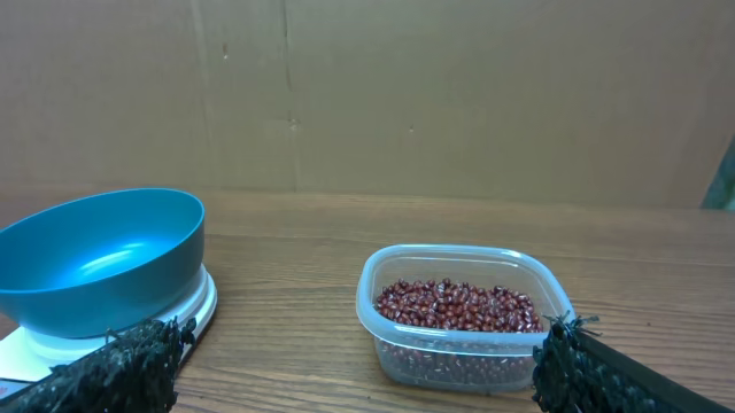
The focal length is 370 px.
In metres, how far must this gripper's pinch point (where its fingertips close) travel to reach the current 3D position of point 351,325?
0.275

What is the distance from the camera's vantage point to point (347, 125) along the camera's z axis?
0.596 m

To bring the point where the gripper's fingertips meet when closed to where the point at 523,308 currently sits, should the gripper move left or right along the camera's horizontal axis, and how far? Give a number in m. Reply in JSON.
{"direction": "right", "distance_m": 0.133}

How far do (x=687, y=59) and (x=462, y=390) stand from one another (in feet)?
1.793

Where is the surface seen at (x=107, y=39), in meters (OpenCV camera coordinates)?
(-0.403, -0.259, 0.578)

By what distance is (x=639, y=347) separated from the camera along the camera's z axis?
0.330 m

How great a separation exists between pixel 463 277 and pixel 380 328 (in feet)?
0.400

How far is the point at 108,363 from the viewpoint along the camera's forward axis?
0.224ft

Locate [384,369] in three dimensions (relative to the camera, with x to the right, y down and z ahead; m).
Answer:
(0.017, 0.138, 0.310)

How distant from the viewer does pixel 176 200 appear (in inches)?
15.10

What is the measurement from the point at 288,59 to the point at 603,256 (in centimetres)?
51.3

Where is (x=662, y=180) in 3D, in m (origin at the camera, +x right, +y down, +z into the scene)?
(0.466, -0.037, 0.577)

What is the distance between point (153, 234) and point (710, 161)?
771 millimetres

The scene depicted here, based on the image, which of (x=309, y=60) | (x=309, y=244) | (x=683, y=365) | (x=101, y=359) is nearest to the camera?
(x=101, y=359)

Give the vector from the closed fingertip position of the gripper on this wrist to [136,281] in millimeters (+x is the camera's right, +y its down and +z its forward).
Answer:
(-167, 22, 176)

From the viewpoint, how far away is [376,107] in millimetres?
579

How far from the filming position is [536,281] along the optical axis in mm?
316

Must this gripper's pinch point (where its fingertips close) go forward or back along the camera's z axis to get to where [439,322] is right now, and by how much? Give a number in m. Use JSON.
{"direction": "forward", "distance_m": 0.197}

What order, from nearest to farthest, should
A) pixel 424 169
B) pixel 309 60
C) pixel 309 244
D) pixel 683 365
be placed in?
pixel 683 365, pixel 309 244, pixel 309 60, pixel 424 169

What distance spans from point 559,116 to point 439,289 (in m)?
0.378

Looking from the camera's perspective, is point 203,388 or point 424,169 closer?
point 203,388

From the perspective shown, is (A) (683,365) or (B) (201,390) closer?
(B) (201,390)

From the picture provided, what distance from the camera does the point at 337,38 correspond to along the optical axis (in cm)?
54.4

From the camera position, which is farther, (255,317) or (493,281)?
(255,317)

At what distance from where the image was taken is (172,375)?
9.2 centimetres

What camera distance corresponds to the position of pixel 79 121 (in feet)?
2.102

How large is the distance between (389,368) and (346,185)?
0.390m
